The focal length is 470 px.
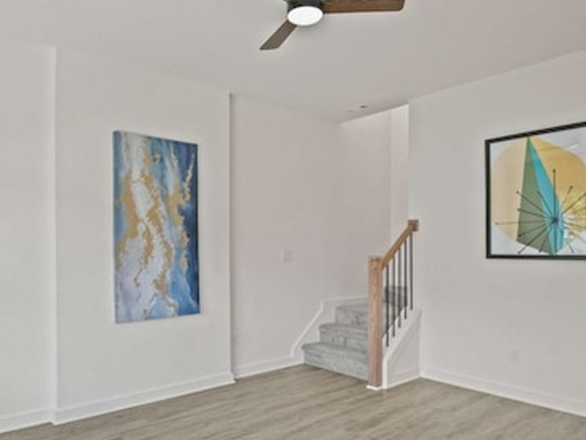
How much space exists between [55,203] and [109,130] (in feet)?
2.40

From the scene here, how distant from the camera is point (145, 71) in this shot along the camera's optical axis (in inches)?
153

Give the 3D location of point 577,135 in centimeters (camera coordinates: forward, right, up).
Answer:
(391, 216, 62)

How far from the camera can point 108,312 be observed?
3.53m

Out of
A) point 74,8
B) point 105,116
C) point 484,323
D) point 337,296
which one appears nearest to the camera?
point 74,8

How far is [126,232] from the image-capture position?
366cm

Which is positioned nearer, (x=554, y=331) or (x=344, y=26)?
(x=344, y=26)

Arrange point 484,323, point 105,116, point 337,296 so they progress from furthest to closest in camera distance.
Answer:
point 337,296 > point 484,323 > point 105,116

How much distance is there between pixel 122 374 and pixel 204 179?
1857 millimetres

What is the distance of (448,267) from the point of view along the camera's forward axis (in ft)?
15.2

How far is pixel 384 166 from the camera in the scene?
21.0ft

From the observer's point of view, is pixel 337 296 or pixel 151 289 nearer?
pixel 151 289

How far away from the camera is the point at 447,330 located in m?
4.60

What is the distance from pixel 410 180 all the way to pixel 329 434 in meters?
2.76

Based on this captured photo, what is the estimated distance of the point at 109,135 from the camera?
3.65 meters

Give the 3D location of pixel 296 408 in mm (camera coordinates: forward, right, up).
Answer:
(3678, 16, -1537)

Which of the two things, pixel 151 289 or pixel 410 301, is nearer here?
pixel 151 289

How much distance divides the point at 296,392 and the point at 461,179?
2504 millimetres

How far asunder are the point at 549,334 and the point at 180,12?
3.71 metres

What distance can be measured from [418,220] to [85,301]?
326cm

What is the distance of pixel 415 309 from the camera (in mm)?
4817

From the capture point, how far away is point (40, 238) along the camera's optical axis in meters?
3.30

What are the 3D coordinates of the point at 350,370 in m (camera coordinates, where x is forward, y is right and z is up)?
(4.63, 0.56, -1.52)
